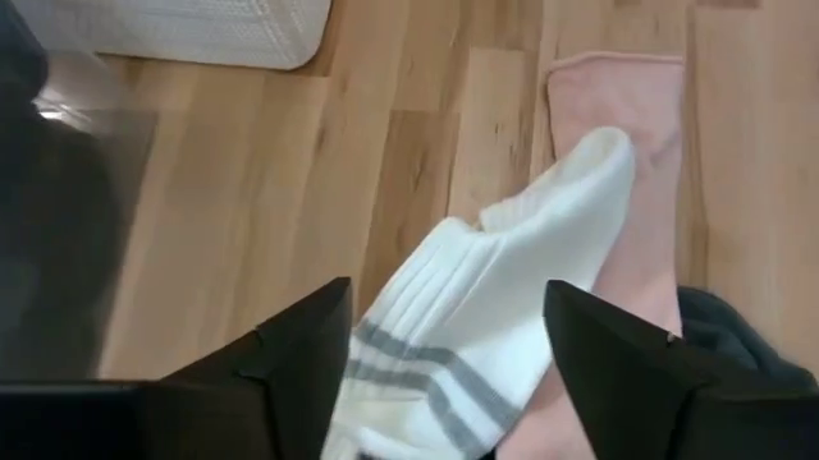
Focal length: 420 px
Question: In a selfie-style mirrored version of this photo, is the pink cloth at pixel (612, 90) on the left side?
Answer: Yes.

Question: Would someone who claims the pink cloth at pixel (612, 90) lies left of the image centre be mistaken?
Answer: Yes.

